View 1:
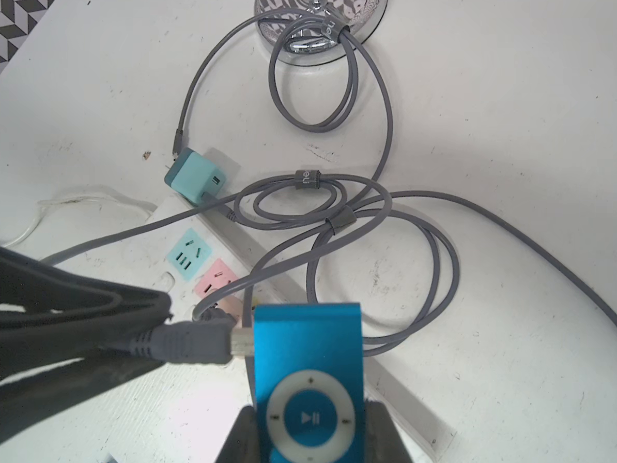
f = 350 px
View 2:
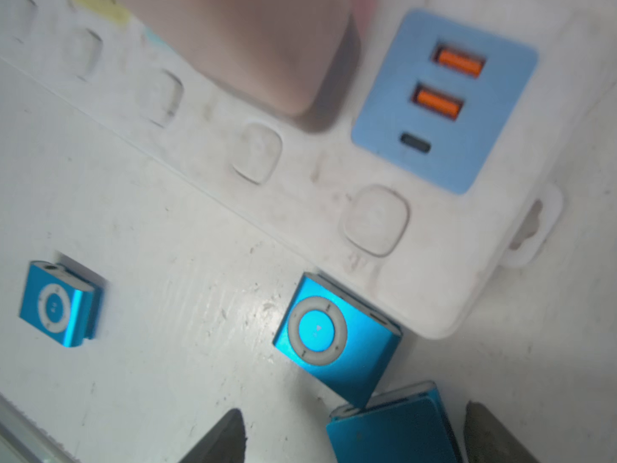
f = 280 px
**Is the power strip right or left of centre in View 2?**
right

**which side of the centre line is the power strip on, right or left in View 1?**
left

